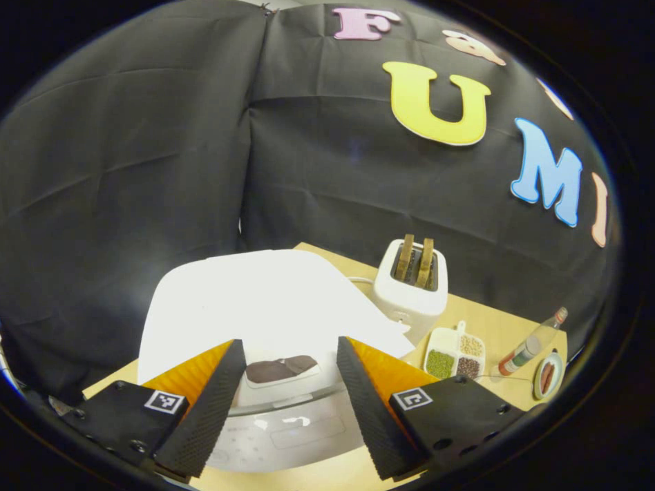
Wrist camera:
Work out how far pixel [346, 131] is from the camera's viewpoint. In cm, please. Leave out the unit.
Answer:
49.9
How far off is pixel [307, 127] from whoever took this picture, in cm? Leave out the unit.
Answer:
52.3
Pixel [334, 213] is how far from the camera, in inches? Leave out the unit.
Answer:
24.3
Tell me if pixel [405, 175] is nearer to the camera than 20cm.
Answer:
No.
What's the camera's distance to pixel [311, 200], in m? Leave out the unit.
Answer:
0.622
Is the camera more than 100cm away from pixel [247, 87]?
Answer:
No.
